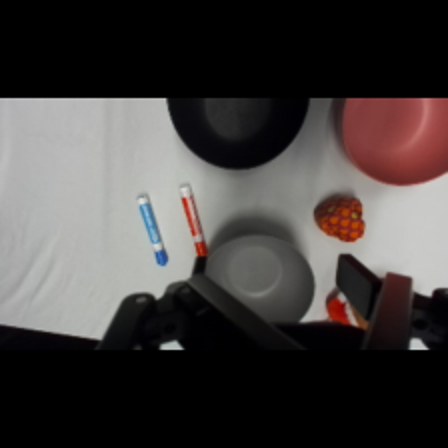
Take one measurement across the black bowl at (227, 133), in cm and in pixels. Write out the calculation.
Physical span ≈ 15.1 cm
Opposite edges: (179, 134), (297, 134)
Span in the image = 297 - 179 = 118 px
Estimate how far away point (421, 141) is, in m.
0.345
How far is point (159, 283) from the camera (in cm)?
44.3
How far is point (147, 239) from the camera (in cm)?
42.0
